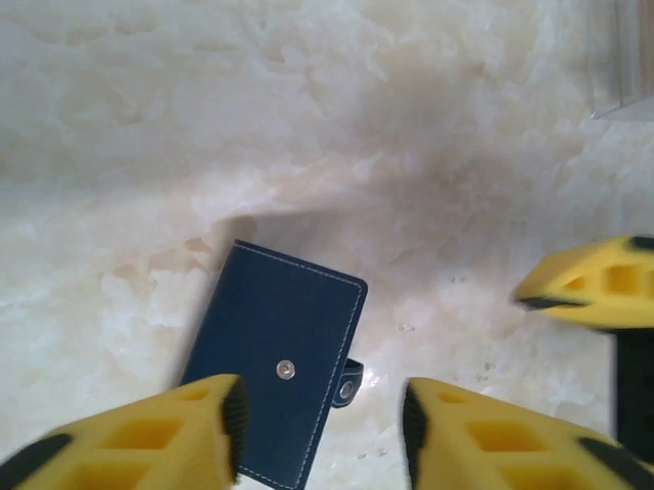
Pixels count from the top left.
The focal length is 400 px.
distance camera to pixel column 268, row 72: 22.7cm
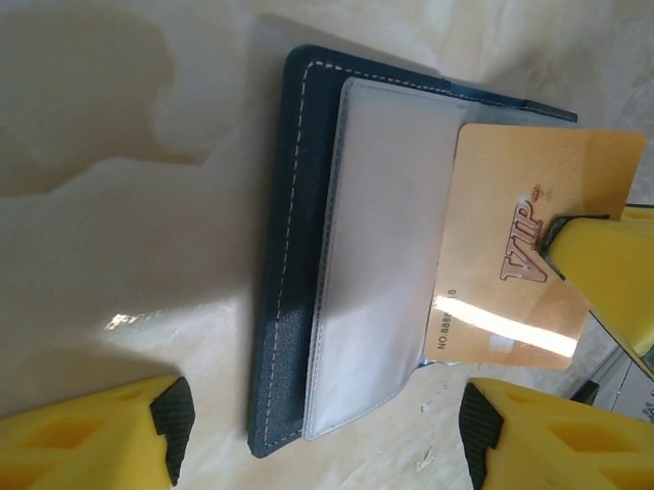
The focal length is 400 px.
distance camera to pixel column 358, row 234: 10.1cm
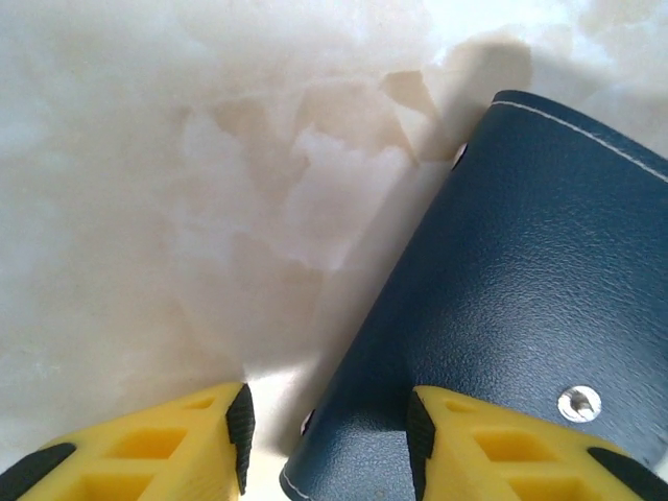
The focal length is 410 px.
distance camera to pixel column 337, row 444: 9.5cm
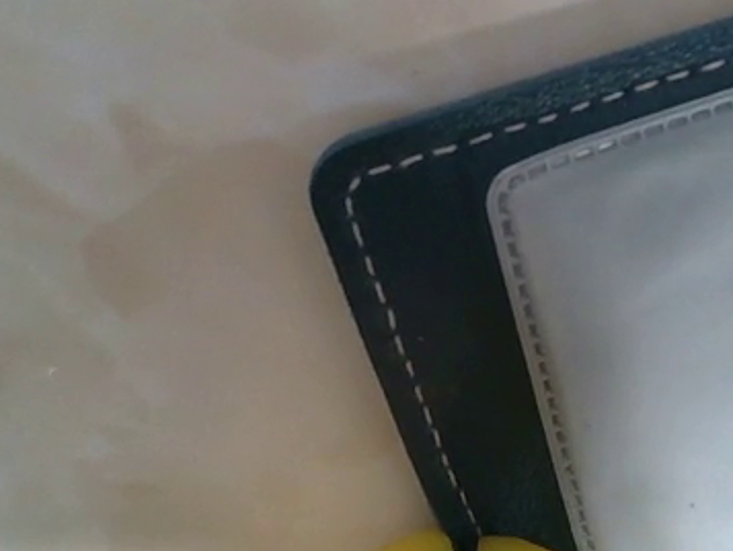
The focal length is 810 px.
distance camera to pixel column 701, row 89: 7.1cm
